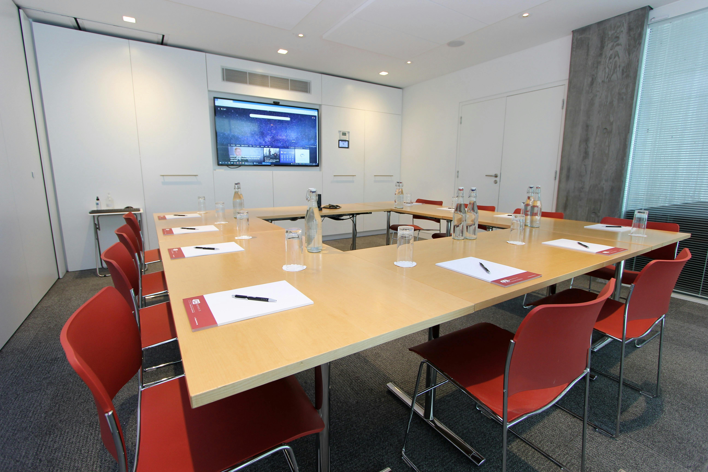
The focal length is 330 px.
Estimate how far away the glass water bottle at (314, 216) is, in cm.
174.4
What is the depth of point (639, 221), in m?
2.17
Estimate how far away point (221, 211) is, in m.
2.68
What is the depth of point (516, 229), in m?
2.02
